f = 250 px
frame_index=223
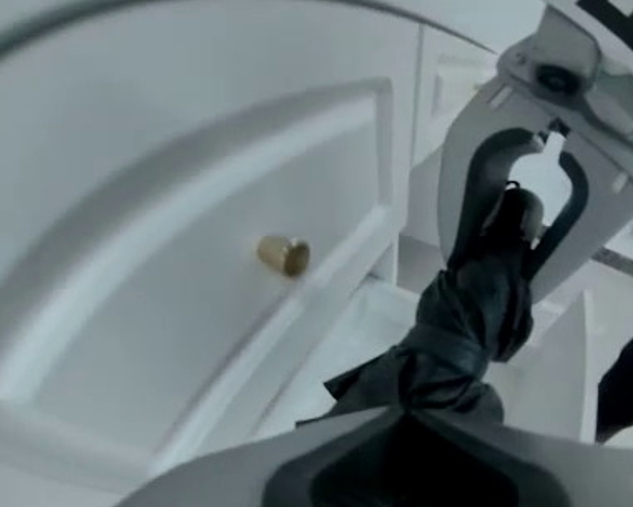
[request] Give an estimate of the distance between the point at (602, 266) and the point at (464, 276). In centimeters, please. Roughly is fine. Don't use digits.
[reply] One hundred thirty centimetres
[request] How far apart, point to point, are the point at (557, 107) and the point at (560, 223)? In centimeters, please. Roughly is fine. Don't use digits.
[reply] Six centimetres
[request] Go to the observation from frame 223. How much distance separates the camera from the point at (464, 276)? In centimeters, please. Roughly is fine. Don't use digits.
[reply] Thirteen centimetres
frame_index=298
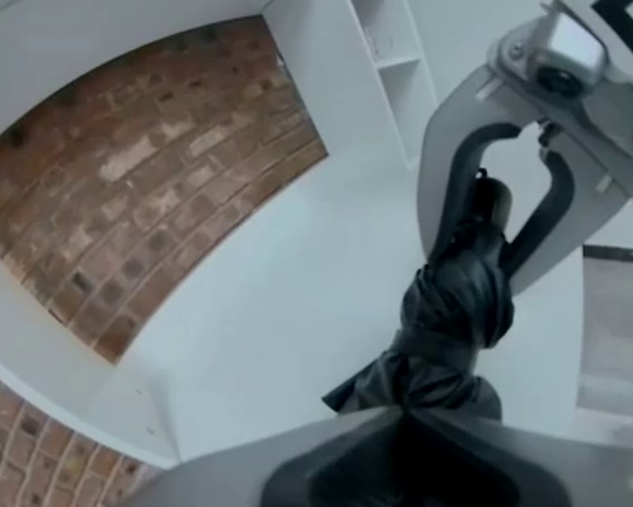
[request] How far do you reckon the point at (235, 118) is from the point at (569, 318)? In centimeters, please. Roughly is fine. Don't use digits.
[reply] Seventy-five centimetres
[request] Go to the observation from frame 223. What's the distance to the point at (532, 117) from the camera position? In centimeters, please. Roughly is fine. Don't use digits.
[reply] Eight centimetres
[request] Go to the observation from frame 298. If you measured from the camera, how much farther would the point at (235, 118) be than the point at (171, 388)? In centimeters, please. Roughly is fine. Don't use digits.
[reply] Twenty-two centimetres
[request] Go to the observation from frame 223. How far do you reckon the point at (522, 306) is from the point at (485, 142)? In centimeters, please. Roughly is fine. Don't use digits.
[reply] Nine centimetres
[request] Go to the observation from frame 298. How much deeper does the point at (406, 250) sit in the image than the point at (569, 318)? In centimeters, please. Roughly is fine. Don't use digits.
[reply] Twenty-one centimetres
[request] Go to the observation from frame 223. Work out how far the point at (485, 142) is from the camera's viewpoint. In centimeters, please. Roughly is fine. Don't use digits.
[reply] Eleven centimetres
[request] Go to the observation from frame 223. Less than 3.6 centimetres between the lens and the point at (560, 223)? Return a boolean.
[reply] False
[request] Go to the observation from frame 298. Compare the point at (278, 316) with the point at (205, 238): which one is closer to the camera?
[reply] The point at (278, 316)
